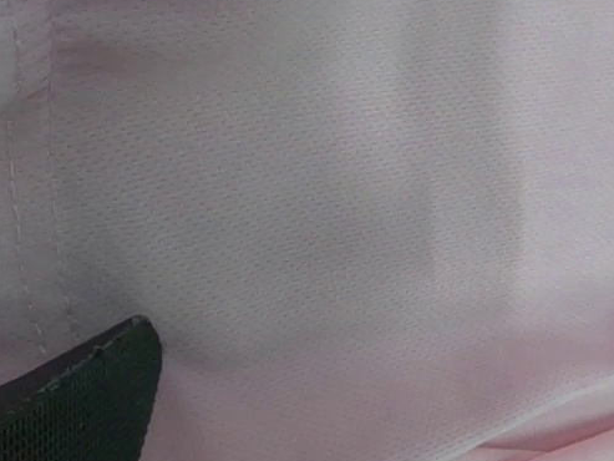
Along the camera's viewing axis, pixel (415, 408) is 18.8 cm out.
Pixel (511, 400) has a depth from the camera of 19.8 cm.
The straight-line distance between pixel (585, 102) and pixel (526, 446) is 9.2 cm.
From where the picture was taken, pixel (526, 446) is about 21.0 cm away.
Looking at pixel (196, 143) and pixel (89, 388), the one further back is pixel (196, 143).
